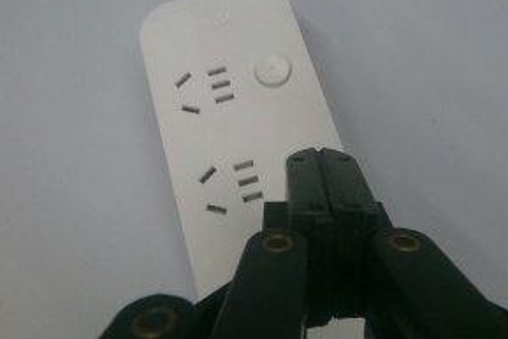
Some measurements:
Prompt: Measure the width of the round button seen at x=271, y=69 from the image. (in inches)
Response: 0.6in.

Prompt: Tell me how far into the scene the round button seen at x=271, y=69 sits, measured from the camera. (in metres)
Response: 0.154m.

